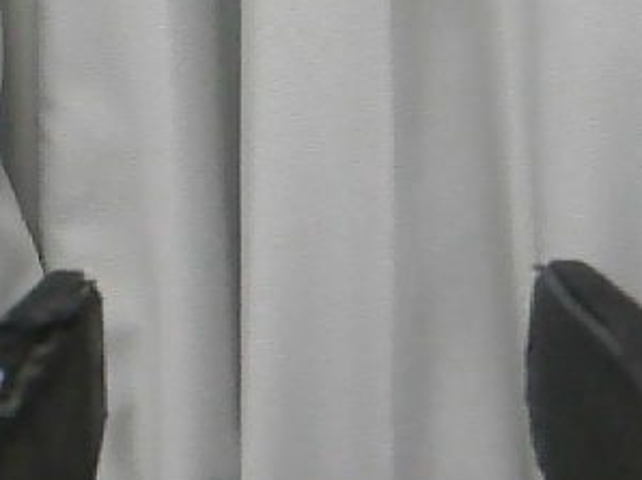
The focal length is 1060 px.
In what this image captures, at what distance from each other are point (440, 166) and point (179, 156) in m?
0.148

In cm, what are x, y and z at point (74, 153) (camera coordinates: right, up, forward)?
(-13.6, 4.7, 58.2)

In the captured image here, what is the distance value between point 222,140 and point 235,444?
17.1 centimetres

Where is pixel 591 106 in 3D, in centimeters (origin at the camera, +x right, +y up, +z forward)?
(15.4, 7.6, 60.3)

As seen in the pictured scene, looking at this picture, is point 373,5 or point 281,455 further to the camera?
point 281,455

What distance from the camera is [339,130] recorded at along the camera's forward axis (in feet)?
1.877

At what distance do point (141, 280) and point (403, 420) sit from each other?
0.167 meters

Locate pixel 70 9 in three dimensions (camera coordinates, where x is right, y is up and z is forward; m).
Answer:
(-0.137, 0.125, 0.568)

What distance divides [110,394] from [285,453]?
0.103m

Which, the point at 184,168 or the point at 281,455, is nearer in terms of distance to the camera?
the point at 184,168

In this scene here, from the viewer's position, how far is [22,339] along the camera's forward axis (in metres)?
0.095

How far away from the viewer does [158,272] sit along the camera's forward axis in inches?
22.98

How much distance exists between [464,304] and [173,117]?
0.199 metres

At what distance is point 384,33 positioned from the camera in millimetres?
559

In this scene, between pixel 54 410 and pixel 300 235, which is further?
pixel 300 235

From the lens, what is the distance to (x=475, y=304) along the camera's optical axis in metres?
0.622

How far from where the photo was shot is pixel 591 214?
618mm

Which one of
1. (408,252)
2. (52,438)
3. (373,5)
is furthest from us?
(408,252)

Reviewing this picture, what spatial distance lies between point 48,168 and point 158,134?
70 mm

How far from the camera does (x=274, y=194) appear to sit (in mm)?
581

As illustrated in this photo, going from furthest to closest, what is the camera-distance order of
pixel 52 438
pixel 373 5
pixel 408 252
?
pixel 408 252 > pixel 373 5 > pixel 52 438

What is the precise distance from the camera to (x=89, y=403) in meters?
0.111

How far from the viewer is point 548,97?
61.4 centimetres
